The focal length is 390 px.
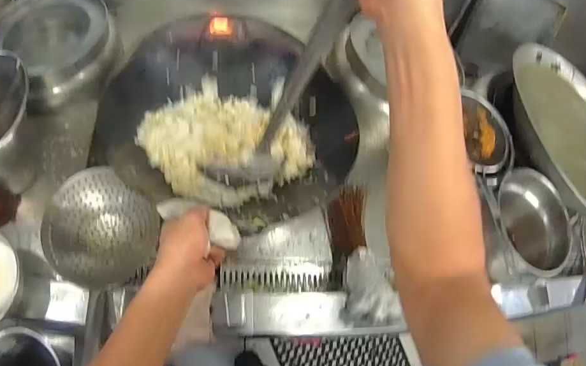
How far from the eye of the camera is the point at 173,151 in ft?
2.08

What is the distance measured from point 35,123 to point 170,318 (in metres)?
0.64

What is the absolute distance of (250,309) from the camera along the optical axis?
2.192ft

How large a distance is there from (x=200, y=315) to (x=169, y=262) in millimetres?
286

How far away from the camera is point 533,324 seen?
169.5cm

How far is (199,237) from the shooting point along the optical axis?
0.42 metres

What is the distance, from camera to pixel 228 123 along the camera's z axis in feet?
2.24

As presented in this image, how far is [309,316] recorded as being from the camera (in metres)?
0.69

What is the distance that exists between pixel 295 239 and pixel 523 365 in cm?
63.0

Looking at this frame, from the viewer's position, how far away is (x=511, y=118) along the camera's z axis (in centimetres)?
94.9

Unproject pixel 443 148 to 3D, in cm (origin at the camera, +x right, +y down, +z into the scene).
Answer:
(11.3, -2.7, 27.8)

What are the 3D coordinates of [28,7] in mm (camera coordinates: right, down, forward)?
(-654, -472, 764)

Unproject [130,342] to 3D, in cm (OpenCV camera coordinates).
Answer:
(-15.5, 15.6, 33.6)

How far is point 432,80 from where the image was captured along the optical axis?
0.26 meters

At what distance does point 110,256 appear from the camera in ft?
2.23
